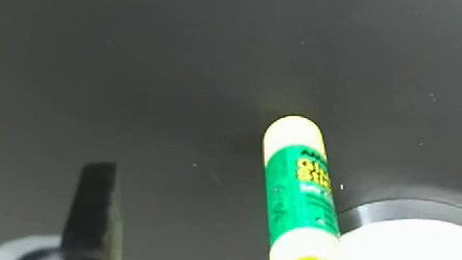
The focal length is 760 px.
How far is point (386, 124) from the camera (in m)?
0.399
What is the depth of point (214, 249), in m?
0.444
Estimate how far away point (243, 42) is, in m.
0.383
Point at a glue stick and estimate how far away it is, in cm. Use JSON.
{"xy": [300, 208], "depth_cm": 32.4}
